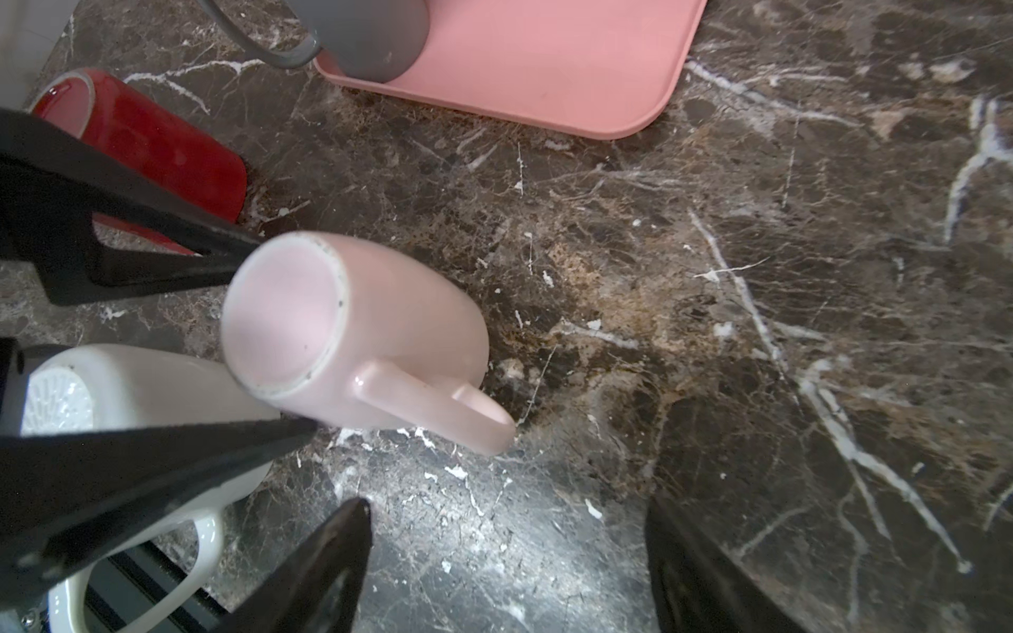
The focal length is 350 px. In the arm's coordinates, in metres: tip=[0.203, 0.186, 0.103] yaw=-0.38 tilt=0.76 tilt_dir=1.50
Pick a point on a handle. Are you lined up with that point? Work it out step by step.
Handle: pixel (439, 404)
Where the gripper would land, going straight down: (553, 463)
Error right in the image ≈ -0.030 m
Error up in the image ≈ 0.027 m
Image right, in the arm's axes = (cos(yaw), sin(yaw)) = (cos(-0.38), sin(-0.38)) = (0.929, -0.371)
Image up, in the arm's axes = (-sin(yaw), cos(yaw)) = (0.371, 0.929)
Move = error right × image right + error up × image up = -0.030 × (0.929, -0.371) + 0.027 × (0.371, 0.929) = (-0.018, 0.036) m
Goal = tip + move = (0.203, 0.186) + (-0.018, 0.036) = (0.185, 0.222) m
Length of the move = √((-0.018)² + 0.036²) = 0.040 m
Lined up (within 0.02 m)? 0.040 ≥ 0.02, so no
